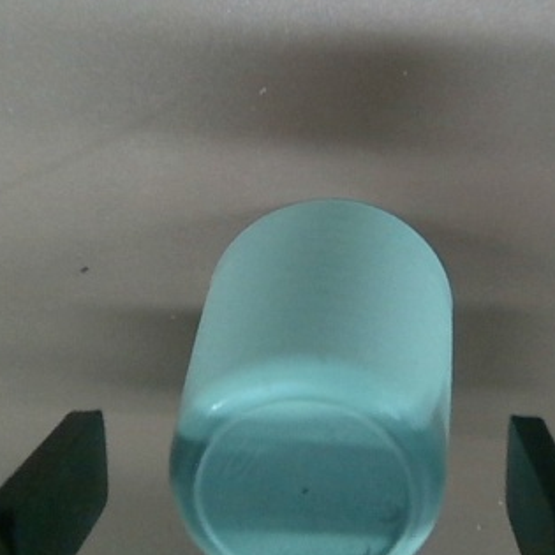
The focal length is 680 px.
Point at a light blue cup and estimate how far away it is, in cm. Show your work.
Pixel: (309, 455)
Edge pixels: (186, 389), (448, 405)
Size in the image = √((448 − 186)² + (405 − 389)²) = 262 px
Physical size ≈ 5.4 cm
Depth = focal length × physical size / size in the image = 680 × 5.4 / 262 = 14.0 cm
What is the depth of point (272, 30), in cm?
19.0
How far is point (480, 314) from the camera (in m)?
0.211
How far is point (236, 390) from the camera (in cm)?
13.0
